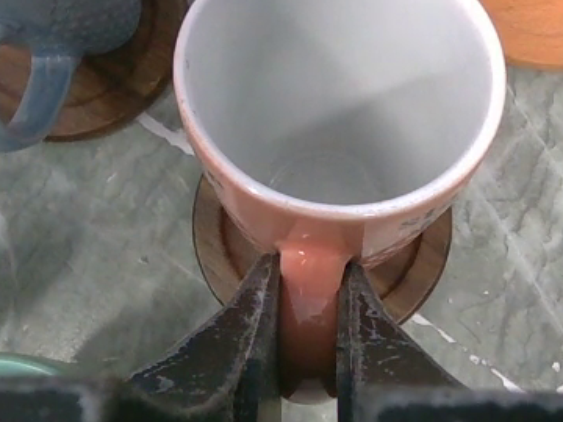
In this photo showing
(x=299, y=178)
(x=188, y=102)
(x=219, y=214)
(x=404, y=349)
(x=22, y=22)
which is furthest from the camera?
(x=219, y=214)

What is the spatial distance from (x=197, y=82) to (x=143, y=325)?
0.117 m

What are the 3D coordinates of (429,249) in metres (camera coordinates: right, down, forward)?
(0.051, 0.013, 0.206)

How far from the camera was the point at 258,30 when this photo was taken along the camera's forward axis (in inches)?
5.76

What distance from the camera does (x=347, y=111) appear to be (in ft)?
0.566

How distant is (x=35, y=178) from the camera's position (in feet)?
0.764

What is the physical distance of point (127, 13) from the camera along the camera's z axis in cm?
20.5

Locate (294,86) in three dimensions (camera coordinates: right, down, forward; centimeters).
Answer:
(0.4, -3.4, 16.5)

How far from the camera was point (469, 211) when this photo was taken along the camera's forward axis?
212 mm

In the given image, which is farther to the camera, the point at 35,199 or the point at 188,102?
the point at 35,199

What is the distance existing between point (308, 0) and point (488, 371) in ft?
0.455

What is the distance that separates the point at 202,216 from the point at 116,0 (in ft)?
0.245

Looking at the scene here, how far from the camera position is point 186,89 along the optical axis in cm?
12.7

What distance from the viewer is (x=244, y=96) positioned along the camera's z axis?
157 mm

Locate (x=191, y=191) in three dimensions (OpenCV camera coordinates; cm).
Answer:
(-3.2, -0.7, 22.5)

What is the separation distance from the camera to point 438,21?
0.137 metres

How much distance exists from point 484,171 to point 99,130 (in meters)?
0.139

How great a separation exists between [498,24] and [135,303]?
163mm

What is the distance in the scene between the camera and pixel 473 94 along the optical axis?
0.420ft

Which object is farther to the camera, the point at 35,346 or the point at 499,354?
the point at 35,346

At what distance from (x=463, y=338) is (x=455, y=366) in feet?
0.033

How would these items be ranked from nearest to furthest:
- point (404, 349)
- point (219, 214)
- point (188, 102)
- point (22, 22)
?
point (404, 349)
point (188, 102)
point (22, 22)
point (219, 214)

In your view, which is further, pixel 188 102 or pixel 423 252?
pixel 423 252
